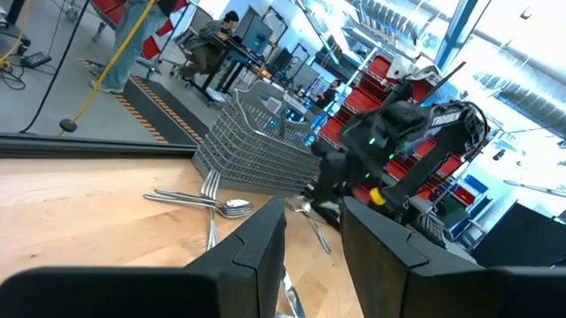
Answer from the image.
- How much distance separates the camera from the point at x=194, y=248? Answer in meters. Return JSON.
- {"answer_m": 0.36}
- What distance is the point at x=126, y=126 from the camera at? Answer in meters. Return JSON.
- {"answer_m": 2.48}
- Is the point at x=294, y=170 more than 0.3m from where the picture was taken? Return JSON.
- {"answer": true}
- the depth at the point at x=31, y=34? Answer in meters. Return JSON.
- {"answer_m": 2.72}
